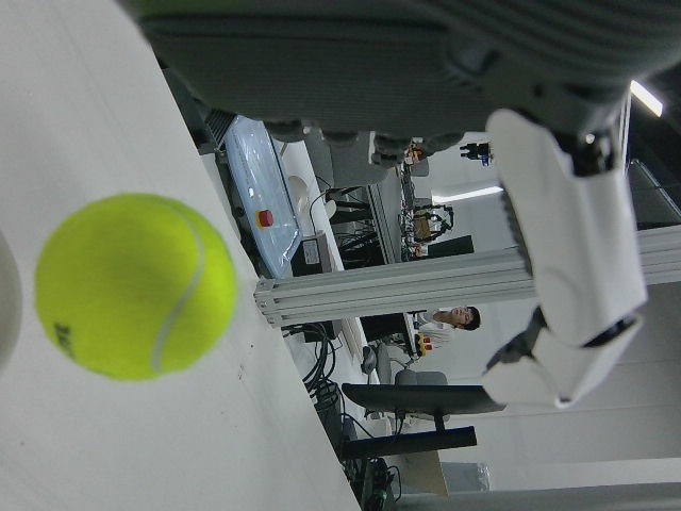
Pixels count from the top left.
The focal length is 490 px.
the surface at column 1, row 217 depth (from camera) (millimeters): 313
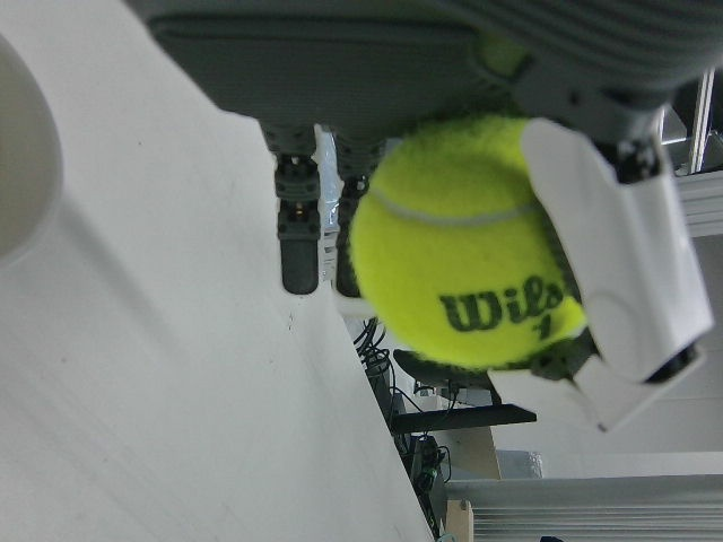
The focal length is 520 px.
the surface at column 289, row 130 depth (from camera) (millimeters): 148
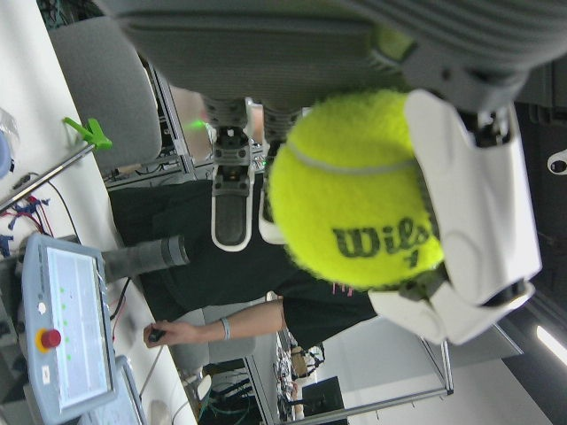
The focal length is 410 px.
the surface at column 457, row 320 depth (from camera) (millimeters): 120
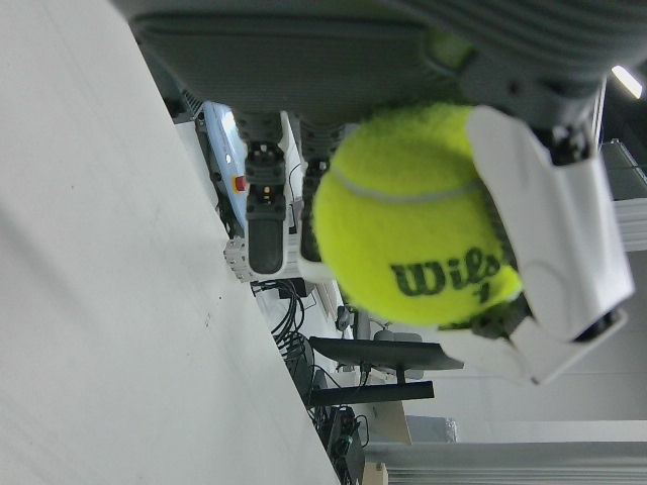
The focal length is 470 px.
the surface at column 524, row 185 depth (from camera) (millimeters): 88
